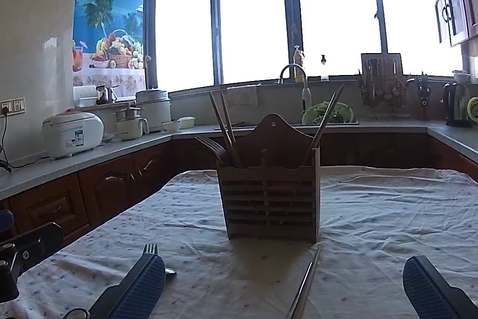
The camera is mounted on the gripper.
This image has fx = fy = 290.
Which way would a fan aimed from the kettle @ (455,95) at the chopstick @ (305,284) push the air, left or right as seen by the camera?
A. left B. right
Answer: A. left
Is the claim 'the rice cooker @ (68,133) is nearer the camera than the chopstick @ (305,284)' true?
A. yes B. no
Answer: B. no
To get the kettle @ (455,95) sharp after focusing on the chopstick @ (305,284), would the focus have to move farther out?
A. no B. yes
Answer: B. yes
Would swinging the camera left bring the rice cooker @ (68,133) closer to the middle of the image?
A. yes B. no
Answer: A. yes
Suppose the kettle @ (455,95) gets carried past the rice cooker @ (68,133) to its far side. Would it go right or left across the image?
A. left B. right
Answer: A. left
